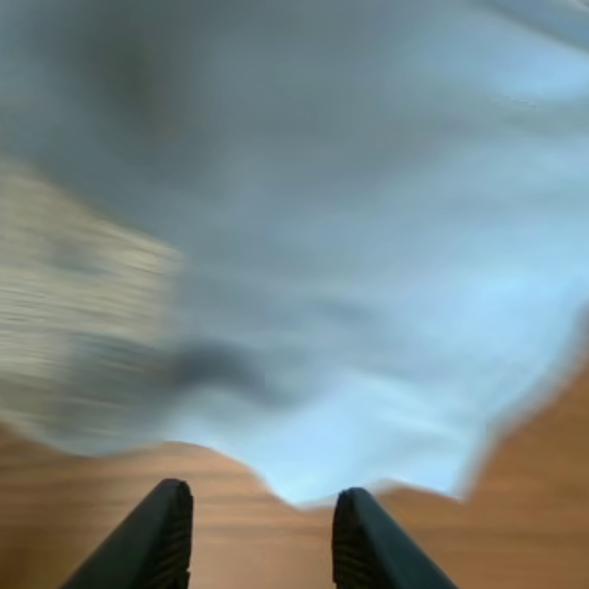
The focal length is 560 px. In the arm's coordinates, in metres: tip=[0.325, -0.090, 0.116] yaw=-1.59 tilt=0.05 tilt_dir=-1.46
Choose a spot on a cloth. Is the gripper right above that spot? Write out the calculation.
Cloth: pixel (286, 221)
Going straight down, the gripper lands at: (246, 255)
Offset right in the picture ≈ 0.015 m
Offset up in the picture ≈ 0.013 m
Picture right, in the arm's axes = (cos(yaw), sin(yaw)) = (cos(-1.59), sin(-1.59)) = (-0.019, -1.000)
Picture up, in the arm's axes = (-sin(yaw), cos(yaw)) = (1.000, -0.019)
Move = offset right * picture right + offset up * picture up = 0.015 * (-0.019, -1.000) + 0.013 * (1.000, -0.019) = (0.013, -0.015) m
Target = tip + move = (0.325, -0.090) + (0.013, -0.015) = (0.338, -0.105) m
Distance to move = sqrt(0.013^2 + (-0.015)^2) = 0.01985 m
Lined up (within 0.02 m)? 0.01985 < 0.02, so yes
